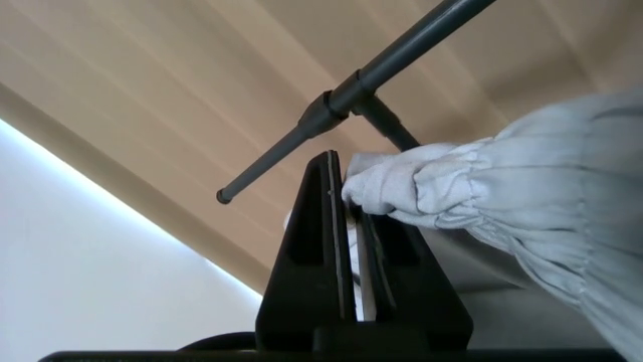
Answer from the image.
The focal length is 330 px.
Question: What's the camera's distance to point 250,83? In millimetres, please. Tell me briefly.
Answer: Maybe 567 millimeters.

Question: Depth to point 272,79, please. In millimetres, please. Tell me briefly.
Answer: Approximately 541 millimeters.

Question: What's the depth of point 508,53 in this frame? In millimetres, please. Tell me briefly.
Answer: Its depth is about 399 millimeters.

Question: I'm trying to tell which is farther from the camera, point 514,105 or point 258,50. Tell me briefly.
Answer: Point 258,50 is further away.

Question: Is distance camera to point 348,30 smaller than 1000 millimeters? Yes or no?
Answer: yes

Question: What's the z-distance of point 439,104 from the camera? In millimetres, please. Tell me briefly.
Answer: Approximately 476 millimeters.

